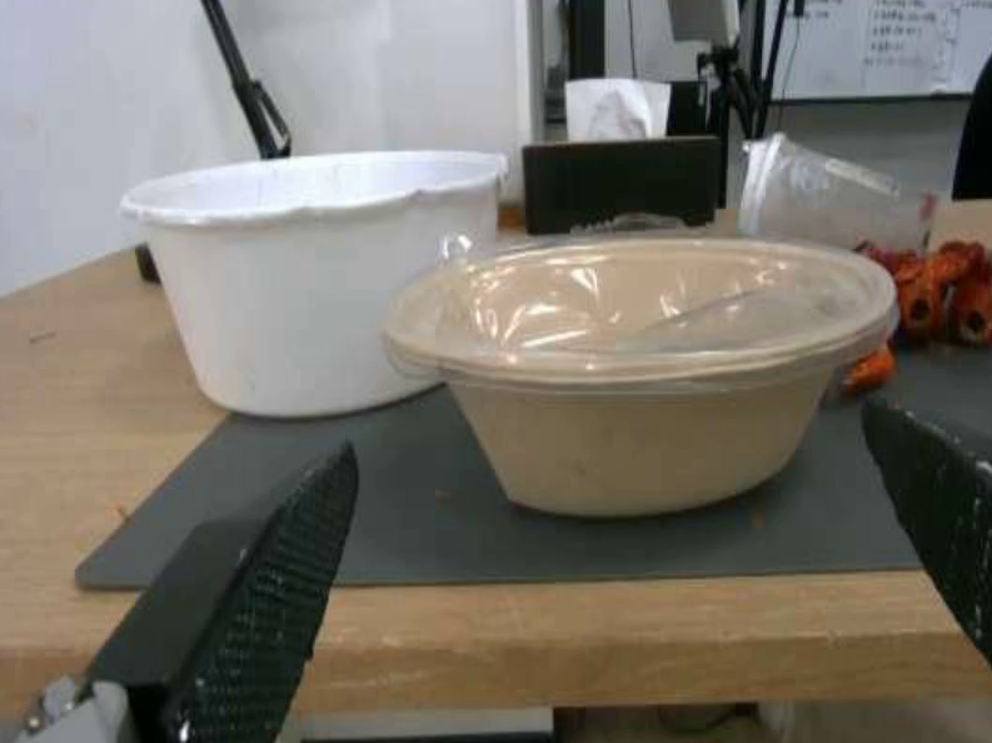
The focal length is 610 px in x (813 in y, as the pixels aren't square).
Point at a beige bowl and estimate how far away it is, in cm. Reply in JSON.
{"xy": [643, 428], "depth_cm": 20.7}
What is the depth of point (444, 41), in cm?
72.5
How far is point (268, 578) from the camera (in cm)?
8.3
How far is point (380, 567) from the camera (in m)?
0.23
